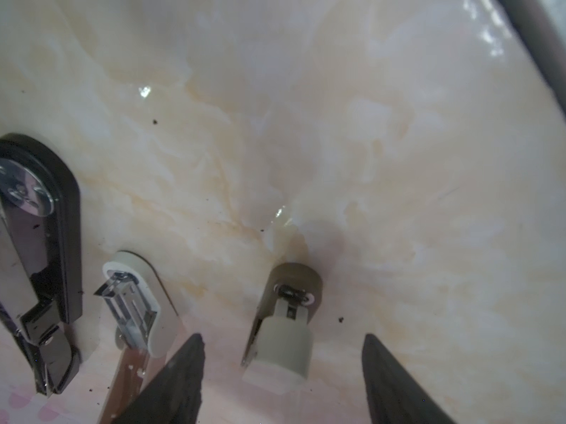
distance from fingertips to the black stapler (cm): 13
